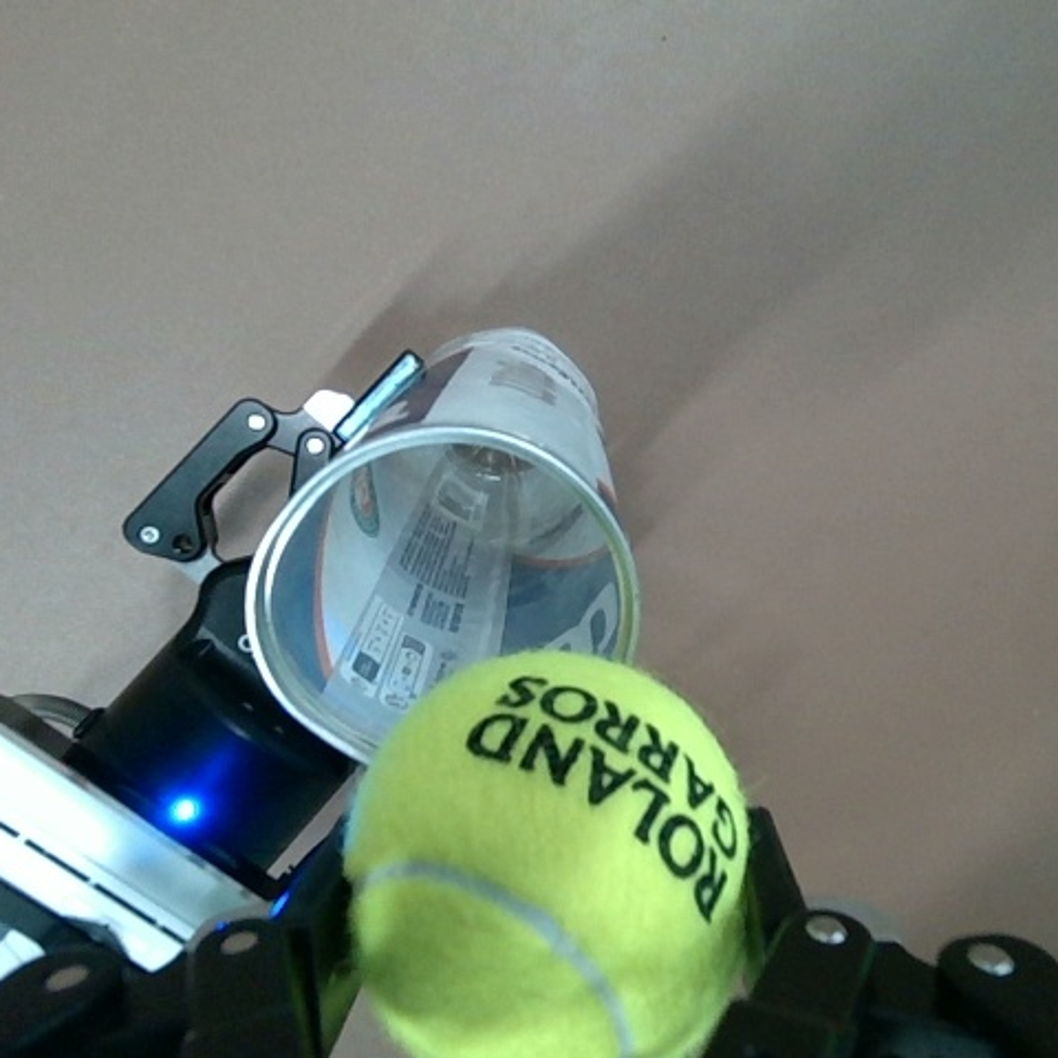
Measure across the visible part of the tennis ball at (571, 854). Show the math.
True span ~ 6.2 cm
Opposite edges: (344, 854), (746, 854)
Span in the image = 746 - 344 = 402 px
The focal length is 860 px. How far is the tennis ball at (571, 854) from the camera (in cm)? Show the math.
Depth = focal length * true span / span in the image = 860 * 6.2 / 402 = 13.3 cm
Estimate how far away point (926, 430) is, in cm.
38.5
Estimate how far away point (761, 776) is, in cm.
43.8
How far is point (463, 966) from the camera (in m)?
0.12
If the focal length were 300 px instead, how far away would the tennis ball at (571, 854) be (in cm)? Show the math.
Depth = focal length * true span / span in the image = 300 * 6.2 / 402 = 4.6 cm
